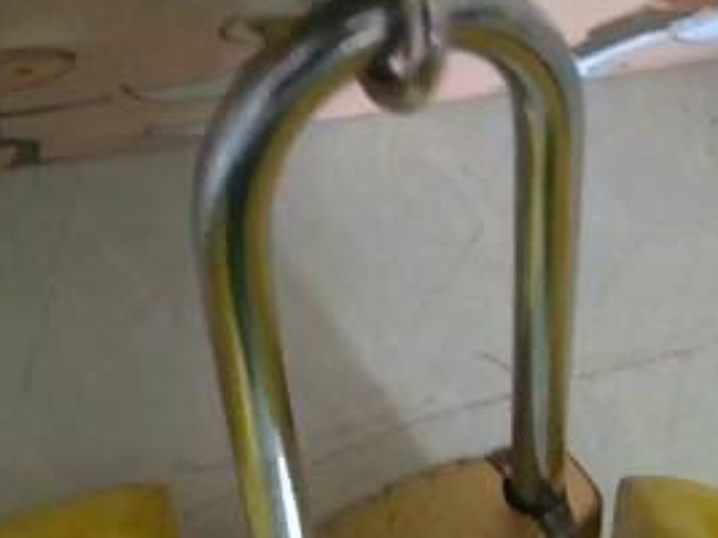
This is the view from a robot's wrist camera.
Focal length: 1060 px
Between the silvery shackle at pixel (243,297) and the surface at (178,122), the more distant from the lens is the surface at (178,122).
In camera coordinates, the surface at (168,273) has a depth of 10.2 cm.
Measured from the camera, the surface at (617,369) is 11.4 cm away.
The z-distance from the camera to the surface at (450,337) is 10.9 cm.
